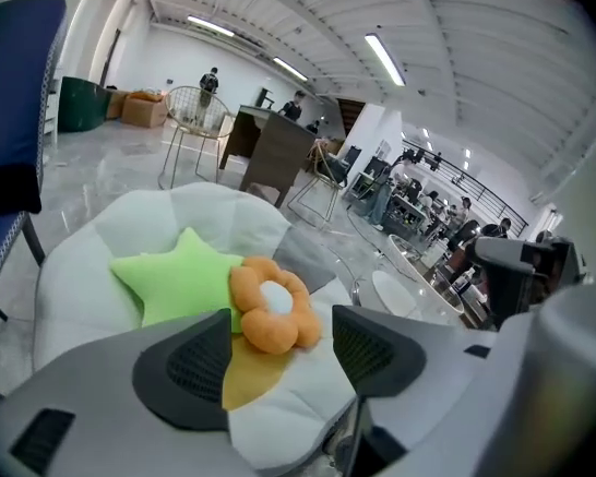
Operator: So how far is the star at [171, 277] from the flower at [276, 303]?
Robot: 26.5 cm.
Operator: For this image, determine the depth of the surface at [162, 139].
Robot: 162.3 cm.
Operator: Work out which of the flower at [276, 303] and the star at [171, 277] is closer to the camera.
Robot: The star.
